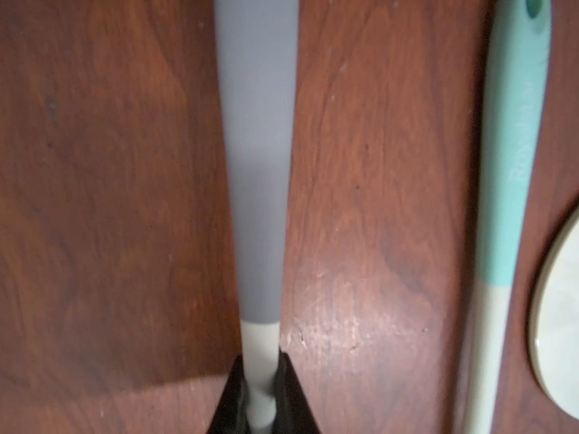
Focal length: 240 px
Input: The teal spatula at 511,150: nearer than 0.2 m to the end effector's fingertips? True or false?
Output: True.
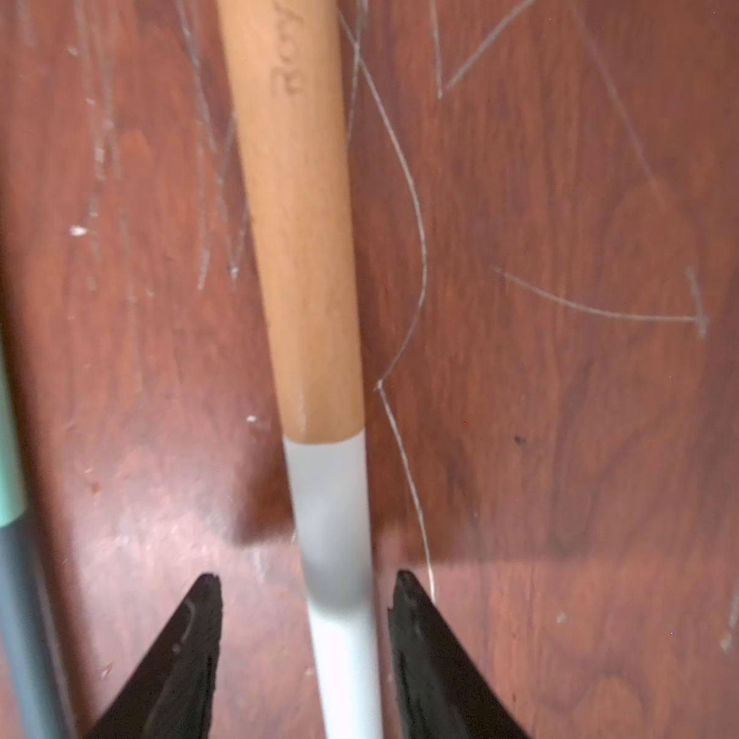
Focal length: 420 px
Input: The wood-handled spatula at 294,255: nearer than 0.04 m to the end effector's fingertips? True or false?
Output: False.
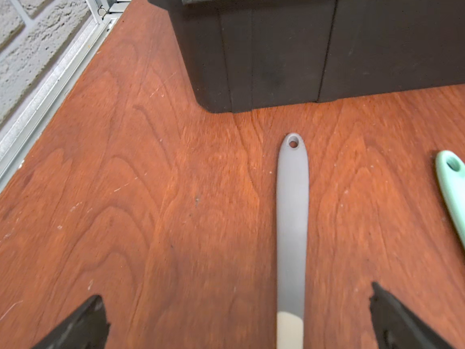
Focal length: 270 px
Input: The toolbox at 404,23: nearer than 0.12 m to the end effector's fingertips? True or false?
Output: False.
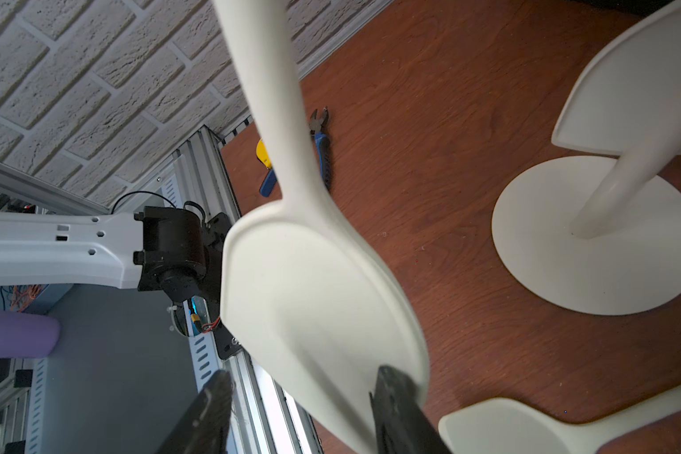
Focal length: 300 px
Input: The grey-handled cream spoon at 652,72: nearer than 0.14 m to the end effector's fingertips? True or false?
Output: False.
